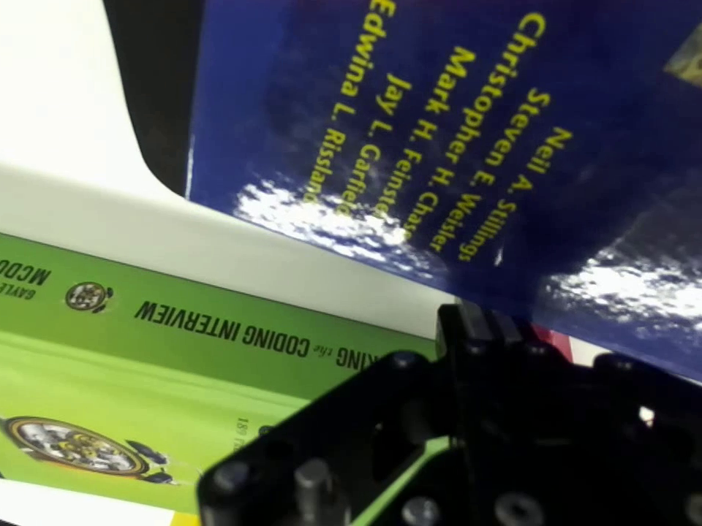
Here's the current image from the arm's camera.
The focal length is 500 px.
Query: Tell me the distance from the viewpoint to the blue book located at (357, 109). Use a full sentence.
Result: The blue book located at (357, 109) has a depth from the camera of 10.5 centimetres.
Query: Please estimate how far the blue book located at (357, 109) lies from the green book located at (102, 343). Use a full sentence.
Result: As the crow flies, the blue book located at (357, 109) to the green book located at (102, 343) is 14.3 centimetres.
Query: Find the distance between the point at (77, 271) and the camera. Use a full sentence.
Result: The estimated depth of the point at (77, 271) from the camera is 20.9 centimetres.
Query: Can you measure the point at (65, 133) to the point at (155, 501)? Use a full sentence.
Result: As the crow flies, the point at (65, 133) to the point at (155, 501) is 22.7 centimetres.
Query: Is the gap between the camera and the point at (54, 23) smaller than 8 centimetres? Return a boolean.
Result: False
